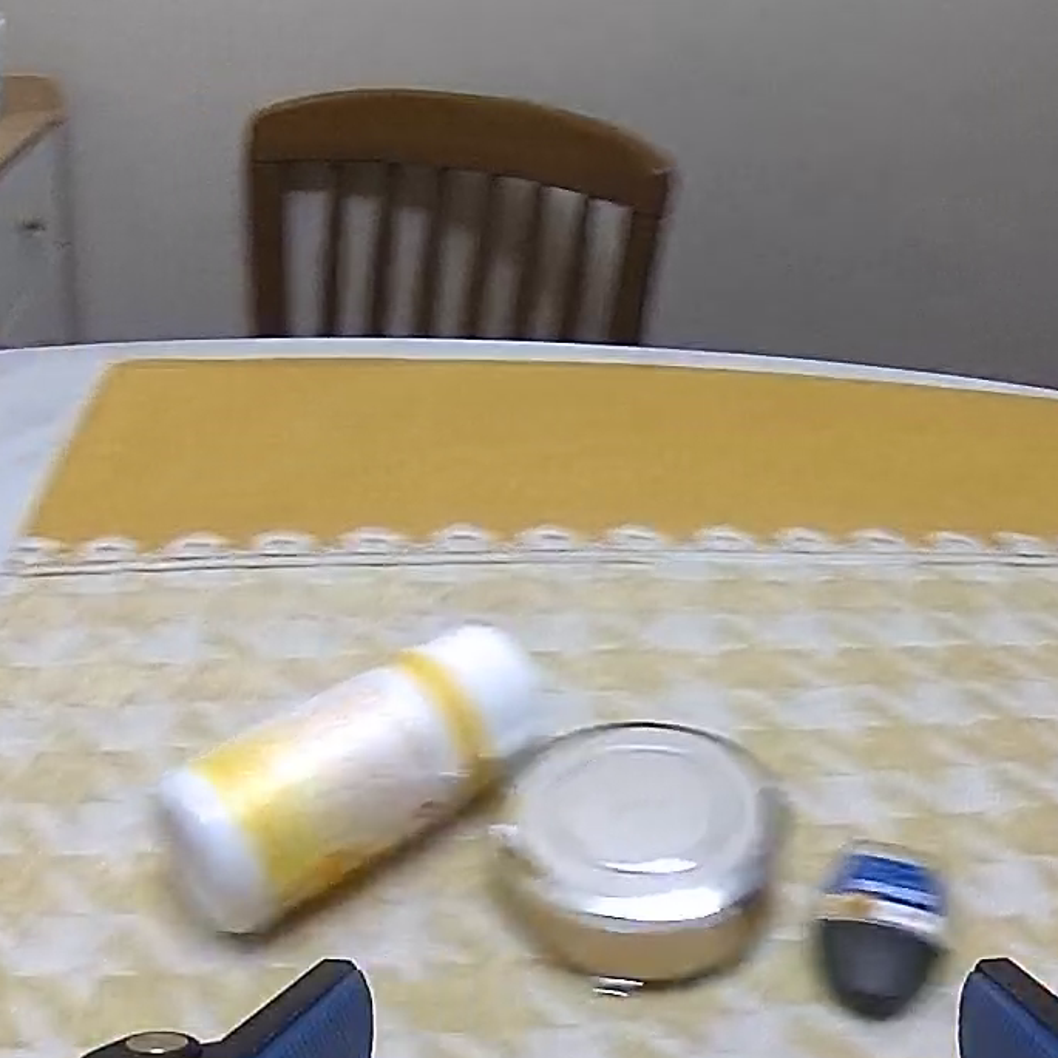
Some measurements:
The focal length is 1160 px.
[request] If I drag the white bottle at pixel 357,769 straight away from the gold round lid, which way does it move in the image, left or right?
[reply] Left.
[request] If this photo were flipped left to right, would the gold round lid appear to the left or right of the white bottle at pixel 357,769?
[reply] Left.
